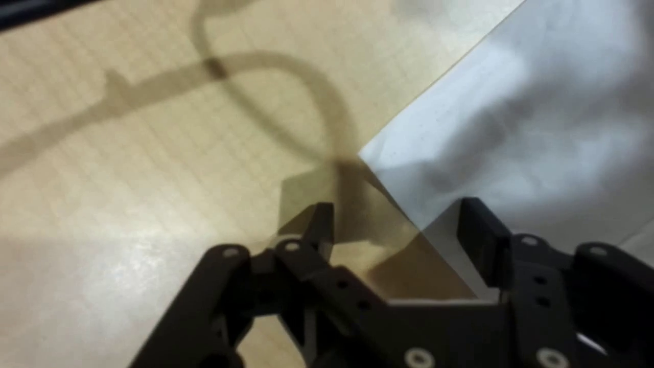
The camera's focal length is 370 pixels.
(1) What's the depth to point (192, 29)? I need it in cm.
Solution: It's 15.5 cm away.
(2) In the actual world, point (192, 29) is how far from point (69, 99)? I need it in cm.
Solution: About 5.9 cm, straight-line.
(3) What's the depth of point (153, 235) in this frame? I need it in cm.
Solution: I'd say 16.4 cm.
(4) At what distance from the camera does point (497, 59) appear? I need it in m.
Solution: 0.165 m from the camera.
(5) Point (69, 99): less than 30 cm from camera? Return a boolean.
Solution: True
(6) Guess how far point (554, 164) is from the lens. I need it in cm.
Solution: About 17.1 cm.
